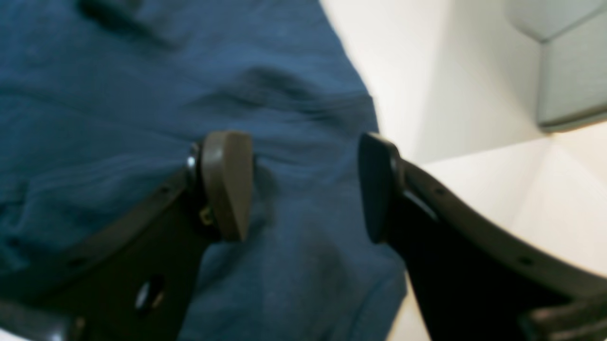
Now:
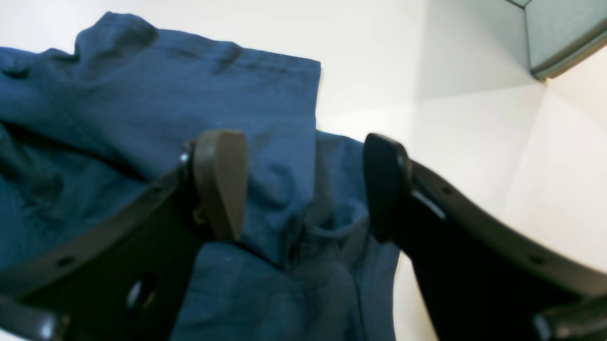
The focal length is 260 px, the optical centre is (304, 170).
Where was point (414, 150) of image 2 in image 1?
hidden
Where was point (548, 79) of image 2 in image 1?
[556, 133]
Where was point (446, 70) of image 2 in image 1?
[449, 128]
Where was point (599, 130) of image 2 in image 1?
[598, 187]
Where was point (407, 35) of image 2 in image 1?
[412, 87]
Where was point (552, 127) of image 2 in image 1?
[551, 188]
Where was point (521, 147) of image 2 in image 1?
[516, 213]
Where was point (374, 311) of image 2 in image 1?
out of view
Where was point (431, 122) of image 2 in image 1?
hidden
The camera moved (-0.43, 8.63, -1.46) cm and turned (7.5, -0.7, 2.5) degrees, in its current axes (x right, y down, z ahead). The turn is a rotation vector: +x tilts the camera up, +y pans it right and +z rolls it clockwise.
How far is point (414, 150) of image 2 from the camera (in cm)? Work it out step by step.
In image 1: hidden, so can't triangulate
Depth by eye: about 22.2 cm
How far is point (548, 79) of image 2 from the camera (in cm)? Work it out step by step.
In image 1: (556, 133)
Lens distortion: small
With the camera's turn undone = (556, 133) rotated by (-7.5, 0.7, -2.5) degrees = (558, 156)
Shift in y = 156 - 79 = 77 px
Pixels from centre = 156 - 170 = -14 px
Depth = (focal length * move down - pixels from centre * move ahead) / shift = (260 * 8.63 - (-14) * (-1.46)) / 77 = (2243.8 - 20.44) / 77 = 2223.36 / 77 = 28.9 cm
